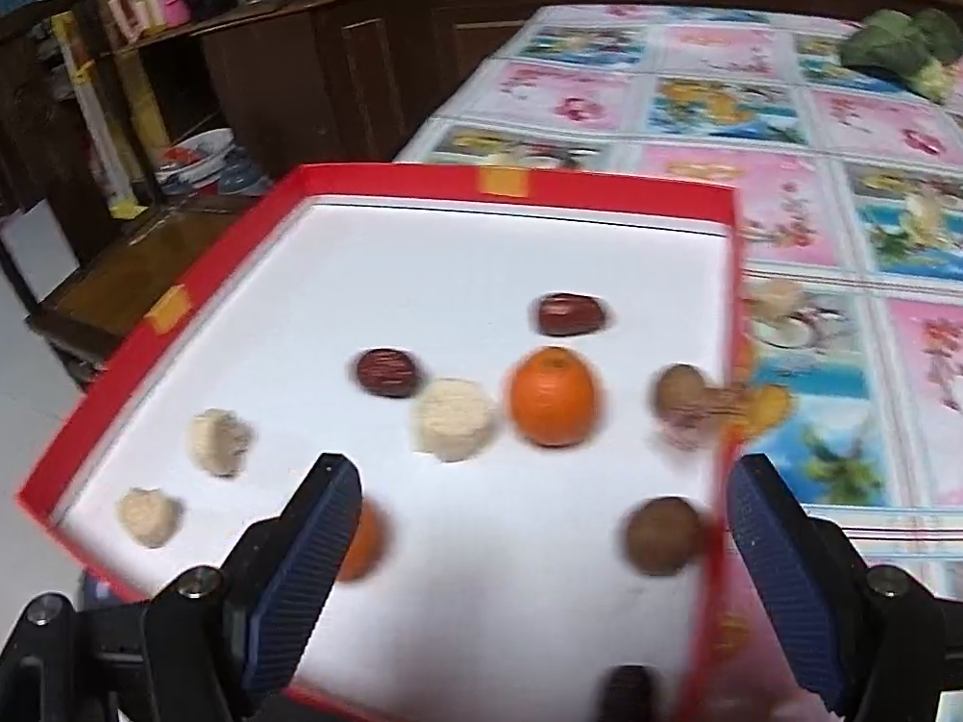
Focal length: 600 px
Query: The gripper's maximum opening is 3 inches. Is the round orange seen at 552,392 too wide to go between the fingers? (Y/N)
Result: N.
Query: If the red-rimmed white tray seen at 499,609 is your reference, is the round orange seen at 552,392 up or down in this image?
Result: Up.
